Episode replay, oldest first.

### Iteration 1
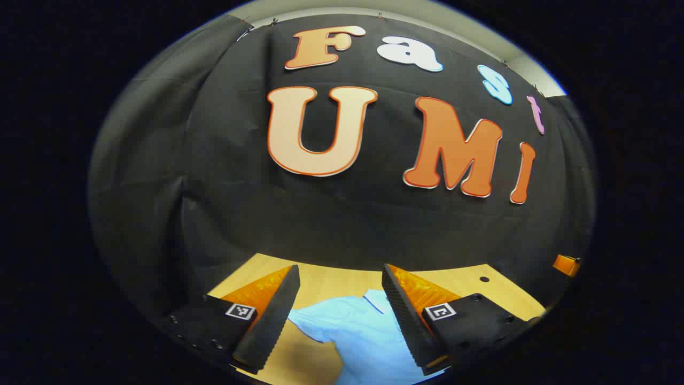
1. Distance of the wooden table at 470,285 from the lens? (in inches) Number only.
16.6
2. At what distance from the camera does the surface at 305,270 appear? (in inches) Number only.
23.1
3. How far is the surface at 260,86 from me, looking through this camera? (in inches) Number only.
18.7

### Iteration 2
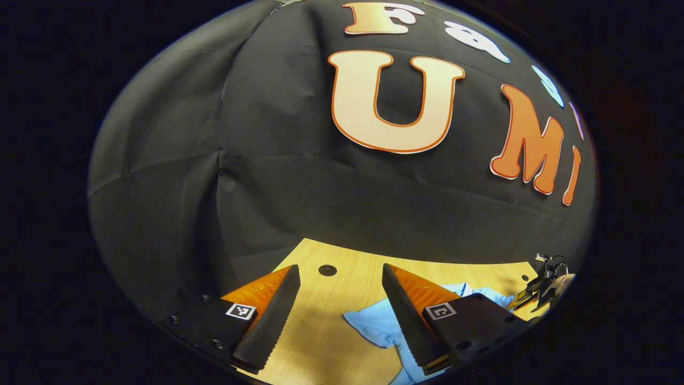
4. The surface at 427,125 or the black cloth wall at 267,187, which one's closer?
surface at 427,125

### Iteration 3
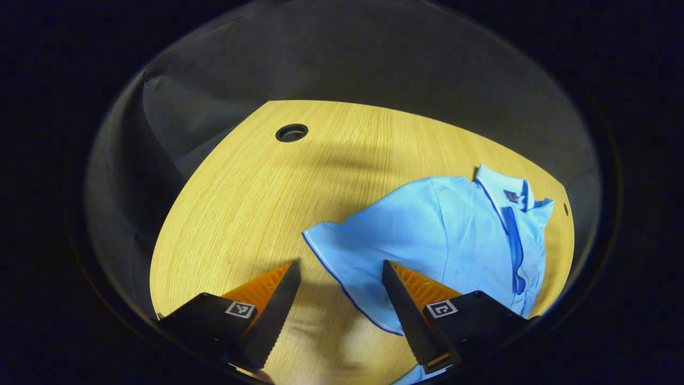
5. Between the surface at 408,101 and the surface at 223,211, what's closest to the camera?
surface at 223,211
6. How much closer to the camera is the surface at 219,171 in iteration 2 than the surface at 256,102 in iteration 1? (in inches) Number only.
3.4
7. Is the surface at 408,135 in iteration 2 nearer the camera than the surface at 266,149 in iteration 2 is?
Yes.

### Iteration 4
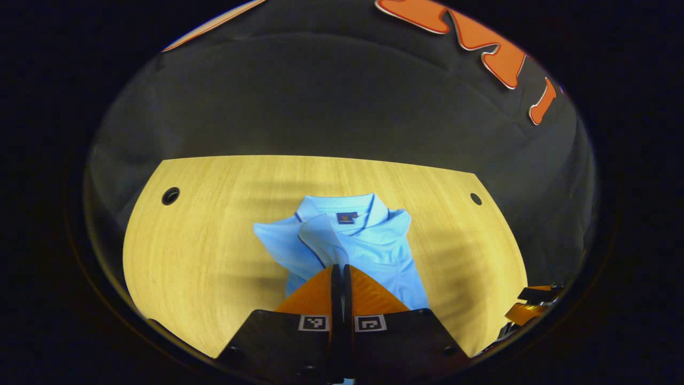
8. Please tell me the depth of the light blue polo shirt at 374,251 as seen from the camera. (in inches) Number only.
10.6
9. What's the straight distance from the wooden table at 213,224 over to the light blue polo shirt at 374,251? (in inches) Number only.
11.6
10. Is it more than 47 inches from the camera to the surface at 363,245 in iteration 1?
No.
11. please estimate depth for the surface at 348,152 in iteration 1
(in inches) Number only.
18.3
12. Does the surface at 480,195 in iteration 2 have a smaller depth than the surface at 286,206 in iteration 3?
No.
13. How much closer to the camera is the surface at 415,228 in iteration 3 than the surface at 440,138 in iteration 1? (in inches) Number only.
9.4
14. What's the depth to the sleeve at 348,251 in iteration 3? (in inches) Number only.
6.1
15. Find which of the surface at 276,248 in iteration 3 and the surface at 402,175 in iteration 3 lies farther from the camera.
surface at 402,175 in iteration 3
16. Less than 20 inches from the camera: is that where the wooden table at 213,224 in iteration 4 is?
Yes.
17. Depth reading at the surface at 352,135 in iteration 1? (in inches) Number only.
17.5
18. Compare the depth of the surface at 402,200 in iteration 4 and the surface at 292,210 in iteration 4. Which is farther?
surface at 402,200 in iteration 4
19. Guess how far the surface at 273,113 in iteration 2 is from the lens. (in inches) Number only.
16.1
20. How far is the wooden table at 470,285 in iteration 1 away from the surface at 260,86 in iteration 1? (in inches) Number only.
46.6
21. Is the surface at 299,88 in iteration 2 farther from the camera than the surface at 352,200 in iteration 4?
Yes.
